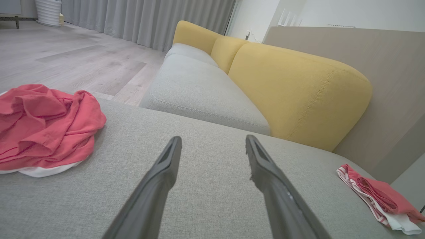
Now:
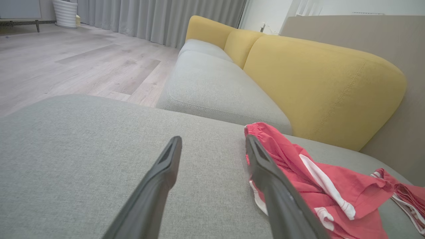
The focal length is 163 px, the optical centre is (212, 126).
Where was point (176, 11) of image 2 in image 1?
[163, 15]
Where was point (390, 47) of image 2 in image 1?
[359, 57]
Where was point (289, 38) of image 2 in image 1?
[269, 46]
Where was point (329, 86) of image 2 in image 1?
[303, 91]
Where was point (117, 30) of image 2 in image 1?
[102, 31]
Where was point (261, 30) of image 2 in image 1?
[246, 37]
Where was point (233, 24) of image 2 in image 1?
[220, 30]
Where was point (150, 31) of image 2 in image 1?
[137, 33]
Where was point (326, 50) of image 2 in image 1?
[301, 58]
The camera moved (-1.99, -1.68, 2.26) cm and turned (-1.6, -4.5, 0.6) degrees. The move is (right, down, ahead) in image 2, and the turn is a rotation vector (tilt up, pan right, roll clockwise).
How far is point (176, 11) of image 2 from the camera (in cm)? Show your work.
In image 1: (163, 15)
Lens distortion: small
Corrected for the turn = (163, 15) rotated by (1.6, 4.5, -0.6) degrees = (175, 11)
Disparity in x = 175 - 176 = -1 px, too small to triangulate
Estimated depth ≈ 306.6 cm
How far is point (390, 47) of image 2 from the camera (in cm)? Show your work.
In image 1: (359, 57)
Lens distortion: too large to triangulate
Estimated depth ≈ 68.3 cm
